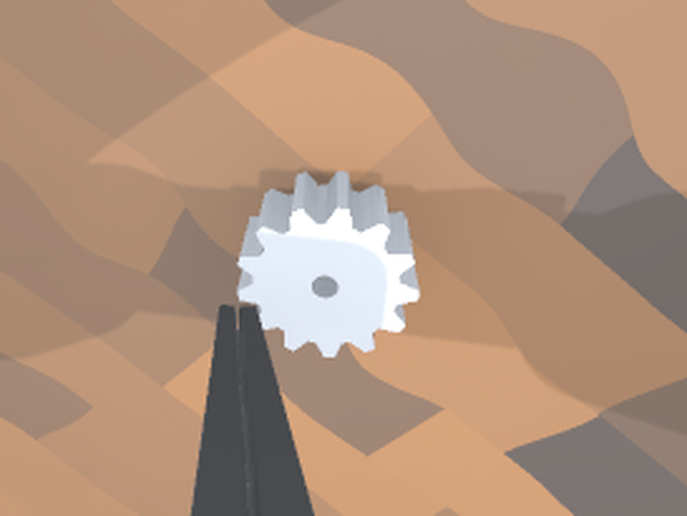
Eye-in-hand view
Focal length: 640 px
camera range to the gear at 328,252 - 6.3 inches
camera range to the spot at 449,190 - 6.9 inches
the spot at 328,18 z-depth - 5.9 inches
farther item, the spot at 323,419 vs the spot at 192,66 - The spot at 323,419
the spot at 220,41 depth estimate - 6.0 inches
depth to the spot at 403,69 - 6.2 inches
